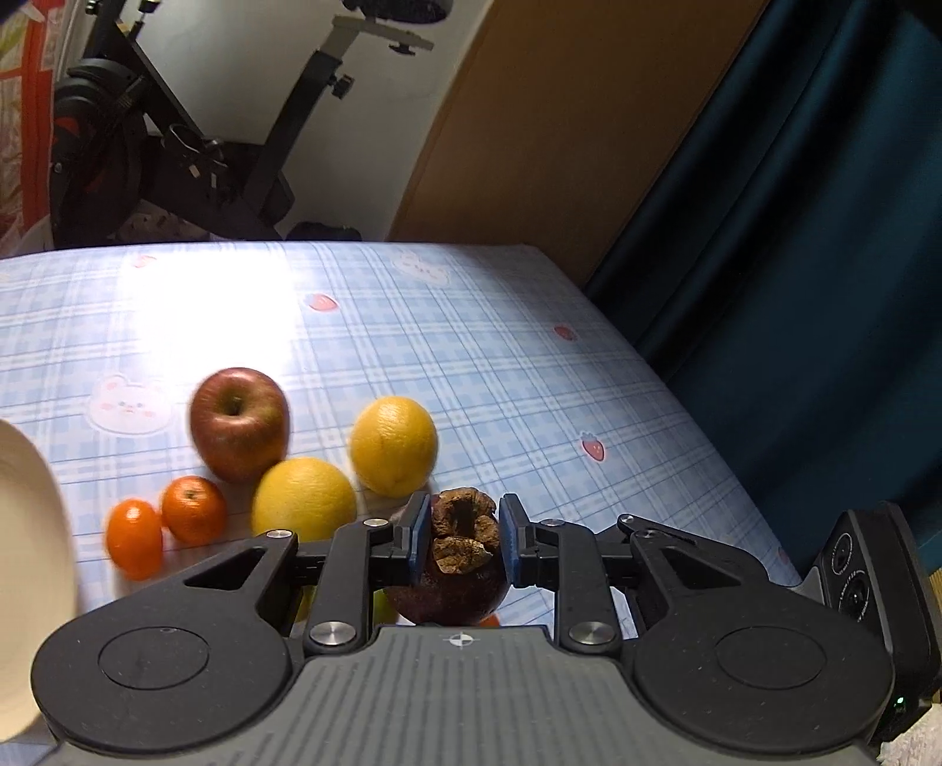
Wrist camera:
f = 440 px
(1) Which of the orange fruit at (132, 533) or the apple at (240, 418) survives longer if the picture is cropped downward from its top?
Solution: The orange fruit
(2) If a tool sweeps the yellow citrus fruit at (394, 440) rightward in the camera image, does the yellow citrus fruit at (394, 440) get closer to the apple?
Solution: No
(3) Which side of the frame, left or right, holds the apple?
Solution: Left
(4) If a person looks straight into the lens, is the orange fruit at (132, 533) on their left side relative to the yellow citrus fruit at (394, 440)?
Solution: No
